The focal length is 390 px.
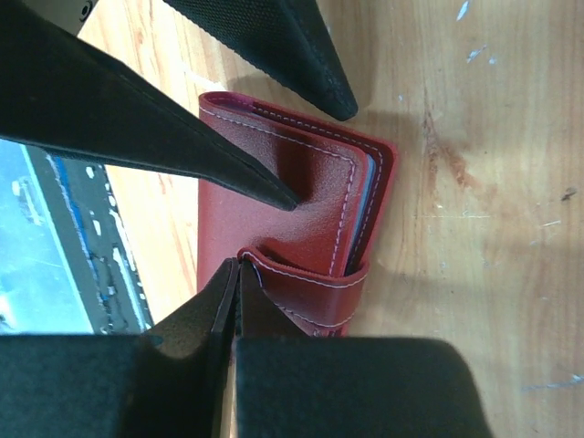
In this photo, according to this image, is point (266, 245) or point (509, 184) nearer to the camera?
point (509, 184)

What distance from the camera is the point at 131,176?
221 mm

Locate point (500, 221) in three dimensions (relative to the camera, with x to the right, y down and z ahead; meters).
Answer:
(0.056, 0.001, 0.112)

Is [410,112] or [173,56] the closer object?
[410,112]

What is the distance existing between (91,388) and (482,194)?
10.9 centimetres

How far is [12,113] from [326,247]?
9.2cm

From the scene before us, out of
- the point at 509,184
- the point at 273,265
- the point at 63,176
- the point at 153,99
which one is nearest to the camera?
the point at 153,99

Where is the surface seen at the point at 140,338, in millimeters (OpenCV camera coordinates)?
(-14, 11, 36)

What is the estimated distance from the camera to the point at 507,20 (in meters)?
0.095

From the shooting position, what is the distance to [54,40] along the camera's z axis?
50mm

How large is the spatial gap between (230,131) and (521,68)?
80 mm

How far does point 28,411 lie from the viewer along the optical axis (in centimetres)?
2.8

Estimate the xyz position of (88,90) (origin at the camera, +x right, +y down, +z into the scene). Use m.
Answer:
(-0.032, -0.020, 0.058)

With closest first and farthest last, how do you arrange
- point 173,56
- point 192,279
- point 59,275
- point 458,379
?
point 458,379, point 173,56, point 192,279, point 59,275

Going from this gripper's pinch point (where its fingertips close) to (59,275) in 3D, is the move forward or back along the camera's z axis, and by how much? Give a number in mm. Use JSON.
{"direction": "forward", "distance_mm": 212}

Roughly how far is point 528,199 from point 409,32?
54 mm

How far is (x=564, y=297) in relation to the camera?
0.359 ft

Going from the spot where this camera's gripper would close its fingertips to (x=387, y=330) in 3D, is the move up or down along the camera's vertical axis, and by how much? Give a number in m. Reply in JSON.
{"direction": "down", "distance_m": 0.022}

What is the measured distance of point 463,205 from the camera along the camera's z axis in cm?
11.6

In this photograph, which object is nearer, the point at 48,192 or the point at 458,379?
the point at 458,379

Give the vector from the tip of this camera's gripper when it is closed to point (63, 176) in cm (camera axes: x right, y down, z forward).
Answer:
(-15.1, -5.1, 13.1)

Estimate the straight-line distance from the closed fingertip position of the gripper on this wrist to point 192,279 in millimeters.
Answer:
81

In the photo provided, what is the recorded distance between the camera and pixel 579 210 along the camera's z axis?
0.100 meters

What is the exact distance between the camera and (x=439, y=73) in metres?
0.108

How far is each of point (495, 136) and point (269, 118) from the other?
0.065m

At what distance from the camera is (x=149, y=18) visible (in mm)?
167

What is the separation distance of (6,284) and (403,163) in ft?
2.031
